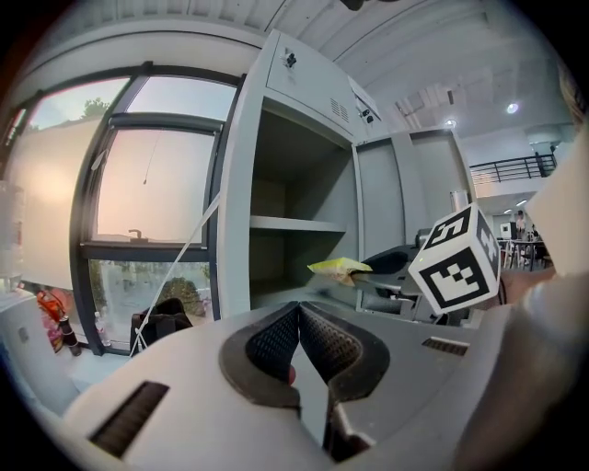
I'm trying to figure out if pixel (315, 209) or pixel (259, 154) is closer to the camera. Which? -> pixel (259, 154)
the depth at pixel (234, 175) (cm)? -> Estimated at 15.6 centimeters.
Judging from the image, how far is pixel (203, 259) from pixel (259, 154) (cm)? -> Best guess: 62.4 centimeters.
